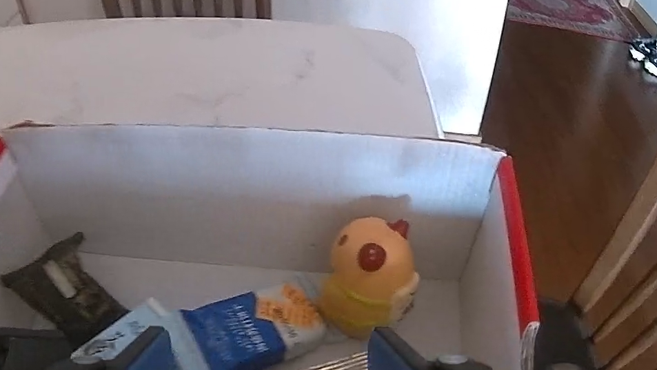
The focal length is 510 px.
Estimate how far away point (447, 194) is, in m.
0.25
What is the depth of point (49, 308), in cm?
26.3
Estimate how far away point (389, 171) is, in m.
0.25
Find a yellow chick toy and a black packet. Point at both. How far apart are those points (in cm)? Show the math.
Yellow chick toy: pixel (372, 283), depth ≈ 23.7 cm
Black packet: pixel (54, 283), depth ≈ 26.6 cm
Offset in the image plane ≈ 16.8 cm
Depth offset = 26.6 - 23.7 = 2.9 cm
Distance = √(offset in the image plane² + depth offset²) = √(16.8² + 2.9²) = 17.0 cm
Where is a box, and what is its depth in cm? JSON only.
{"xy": [185, 217], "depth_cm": 29.4}
